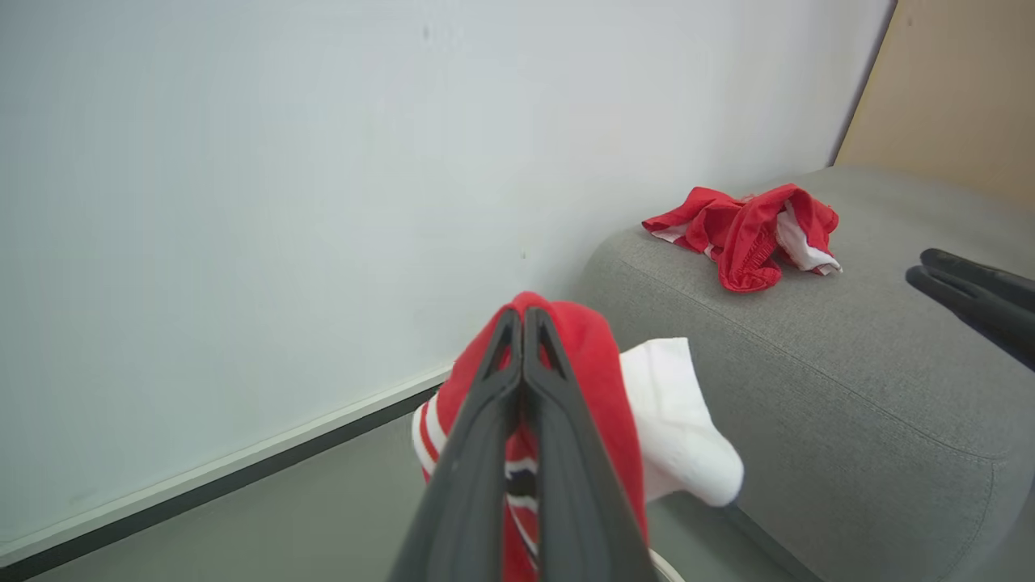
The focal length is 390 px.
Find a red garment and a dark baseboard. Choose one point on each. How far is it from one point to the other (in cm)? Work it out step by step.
Red garment: at (778, 221), depth ≈ 47.0 cm
Dark baseboard: at (300, 451), depth ≈ 60.0 cm
Difference in the image plane ≈ 74.1 cm
Depth difference = 60.0 - 47.0 = 13.0 cm
Straight-line distance = √(difference in the image plane² + depth difference²) = √(74.1² + 13.0²) = 75.2 cm
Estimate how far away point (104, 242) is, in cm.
36.3
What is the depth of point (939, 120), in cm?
99.6
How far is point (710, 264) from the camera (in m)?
0.530
